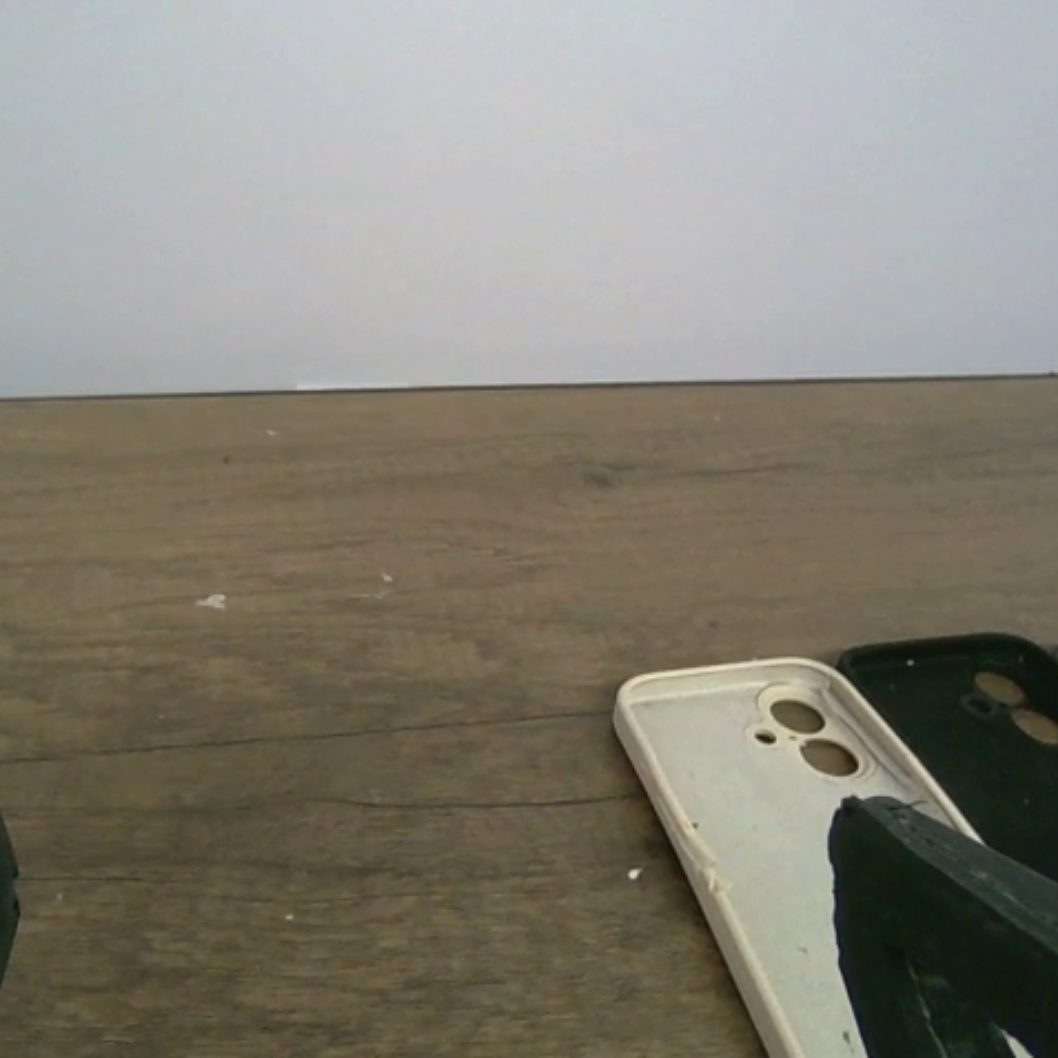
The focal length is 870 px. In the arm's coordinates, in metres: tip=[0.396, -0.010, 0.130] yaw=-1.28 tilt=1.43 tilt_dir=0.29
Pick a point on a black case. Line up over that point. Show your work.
Black case: at (994, 721)
Spot straight below the gripper: below the image
Offset right in the image ≈ 0.188 m
Offset up in the image ≈ 0.136 m
Image right, in the arm's axes = (cos(yaw), sin(yaw)) = (cos(-1.28), sin(-1.28)) = (0.287, -0.958)
Image up, in the arm's axes = (-sin(yaw), cos(yaw)) = (0.958, 0.287)
Move = offset right × image right + offset up × image up = 0.188 × (0.287, -0.958) + 0.136 × (0.958, 0.287) = (0.184, -0.141) m
Goal = tip + move = (0.396, -0.010) + (0.184, -0.141) = (0.580, -0.151) m
Distance to move = √(0.184² + (-0.141)²) = 0.232 m
Lined up already (within 0.02 m)? 0.232 ≥ 0.02, so no
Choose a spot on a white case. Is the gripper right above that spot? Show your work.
White case: at (781, 821)
Spot straight below the gripper: below the image
Offset right in the image ≈ 0.105 m
Offset up in the image ≈ 0.096 m
Image right, in the arm's axes = (cos(yaw), sin(yaw)) = (cos(-1.28), sin(-1.28)) = (0.287, -0.958)
Image up, in the arm's axes = (-sin(yaw), cos(yaw)) = (0.958, 0.287)
Move = offset right × image right + offset up × image up = 0.105 × (0.287, -0.958) + 0.096 × (0.958, 0.287) = (0.122, -0.073) m
Goal = tip + move = (0.396, -0.010) + (0.122, -0.073) = (0.518, -0.083) m
Distance to move = √(0.122² + (-0.073)²) = 0.142 m
Lined up (within 0.02 m)? 0.142 ≥ 0.02, so no
